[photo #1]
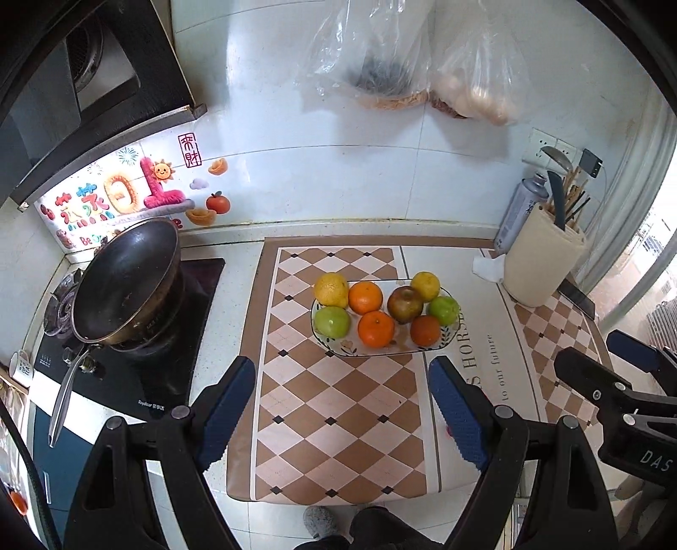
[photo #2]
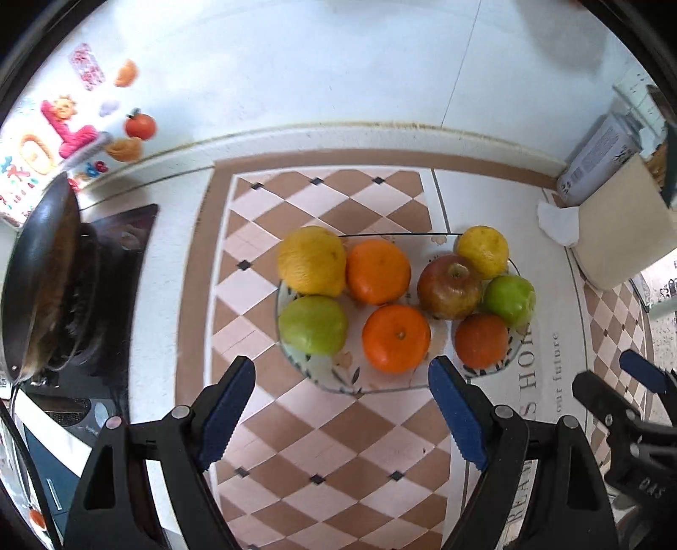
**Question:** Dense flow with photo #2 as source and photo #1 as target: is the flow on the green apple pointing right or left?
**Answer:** Left

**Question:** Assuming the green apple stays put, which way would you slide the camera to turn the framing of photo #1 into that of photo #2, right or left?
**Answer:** Left

